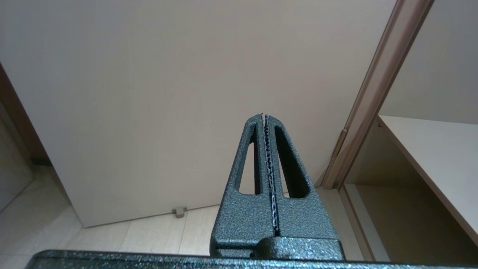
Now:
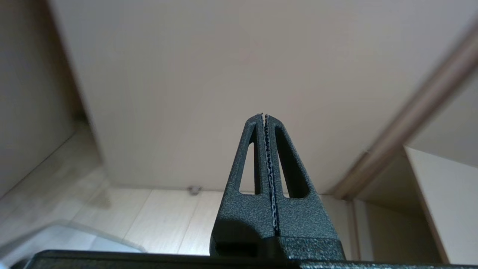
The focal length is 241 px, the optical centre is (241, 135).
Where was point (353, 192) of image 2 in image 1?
[342, 177]
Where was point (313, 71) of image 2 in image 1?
[272, 50]
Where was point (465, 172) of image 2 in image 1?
[437, 126]
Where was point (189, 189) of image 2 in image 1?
[173, 211]
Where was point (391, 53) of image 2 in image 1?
[340, 19]
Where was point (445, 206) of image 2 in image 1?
[430, 156]
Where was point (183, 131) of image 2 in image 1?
[154, 141]
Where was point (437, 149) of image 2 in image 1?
[406, 110]
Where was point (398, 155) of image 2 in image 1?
[372, 125]
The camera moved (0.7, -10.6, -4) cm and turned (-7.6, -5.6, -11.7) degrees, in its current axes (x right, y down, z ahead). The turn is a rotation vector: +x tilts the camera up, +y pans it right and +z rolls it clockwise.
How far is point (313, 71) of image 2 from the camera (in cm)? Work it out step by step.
Same point in image 1: (272, 50)
Lens distortion: small
Without the rotation = (272, 50) rotated by (7.6, 5.6, 11.7) degrees = (320, 21)
Disparity in y = 21 - 71 = -50 px
Pixels from centre = 21 - 135 = -114 px
Depth = (focal length * move down - pixels from centre * move ahead) / disparity = (241 * (-10.6) - (-114) * (-4)) / (-50) = (-2554.6 - 456) / (-50) = -3010.6 / (-50) = 60.2 cm
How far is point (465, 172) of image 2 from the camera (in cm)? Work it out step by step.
Same point in image 1: (437, 126)
Lens distortion: small
Without the rotation = (437, 126) rotated by (7.6, 5.6, 11.7) degrees = (481, 138)
Disparity in y = 138 - 172 = -34 px
Pixels from centre = 138 - 135 = 3 px
Depth = (focal length * move down - pixels from centre * move ahead) / disparity = (241 * (-10.6) - 3 * (-4)) / (-34) = (-2554.6 - (-12)) / (-34) = -2542.6 / (-34) = 74.8 cm
